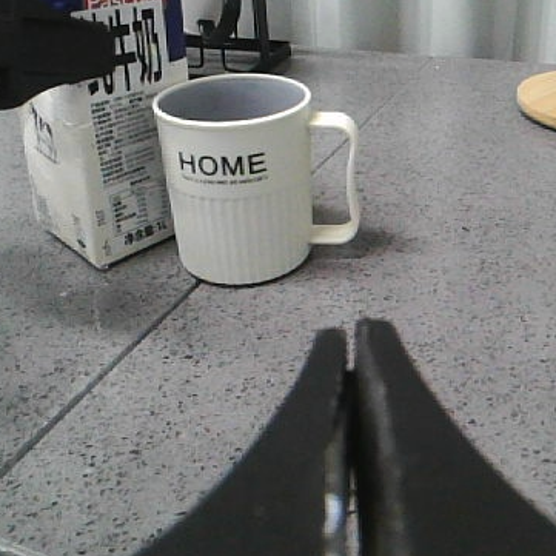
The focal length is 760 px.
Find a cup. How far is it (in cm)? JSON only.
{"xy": [233, 131], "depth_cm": 36.7}
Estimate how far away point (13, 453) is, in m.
0.305
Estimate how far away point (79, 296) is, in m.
0.406
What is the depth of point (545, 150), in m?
0.564
